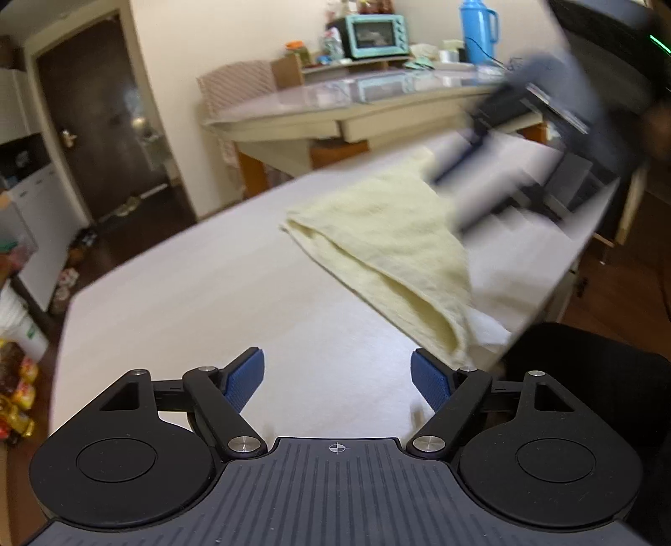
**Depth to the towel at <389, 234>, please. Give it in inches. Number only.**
11.6

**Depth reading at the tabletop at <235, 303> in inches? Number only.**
10.4

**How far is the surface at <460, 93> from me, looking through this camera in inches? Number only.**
21.9

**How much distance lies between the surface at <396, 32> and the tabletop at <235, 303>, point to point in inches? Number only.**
83.6

